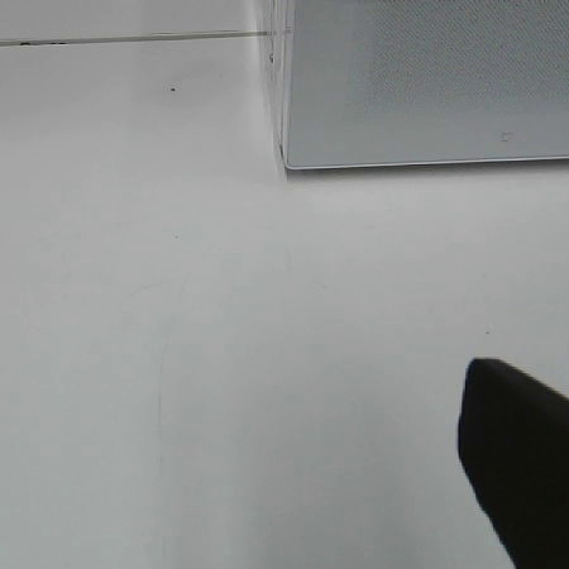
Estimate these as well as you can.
How far back from the lens is the microwave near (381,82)? No need to be exact. Answer: 470 millimetres
The gripper needs to line up with the microwave; what side-to-side move does that take? No need to be exact. Answer: 126 millimetres right
